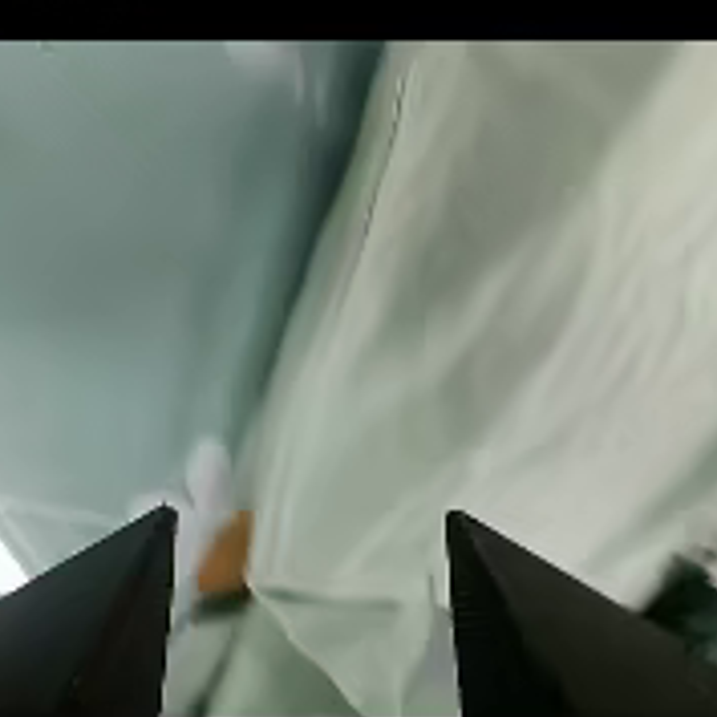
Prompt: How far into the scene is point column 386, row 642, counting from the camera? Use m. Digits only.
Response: 0.410

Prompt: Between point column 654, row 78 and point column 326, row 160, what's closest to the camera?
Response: point column 326, row 160

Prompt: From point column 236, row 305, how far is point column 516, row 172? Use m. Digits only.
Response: 0.104

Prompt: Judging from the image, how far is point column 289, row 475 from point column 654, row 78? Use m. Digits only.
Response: 0.174

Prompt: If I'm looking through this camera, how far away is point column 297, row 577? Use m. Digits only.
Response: 0.326

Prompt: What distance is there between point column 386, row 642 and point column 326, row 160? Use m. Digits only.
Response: 0.244

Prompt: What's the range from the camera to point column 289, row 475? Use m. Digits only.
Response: 0.289

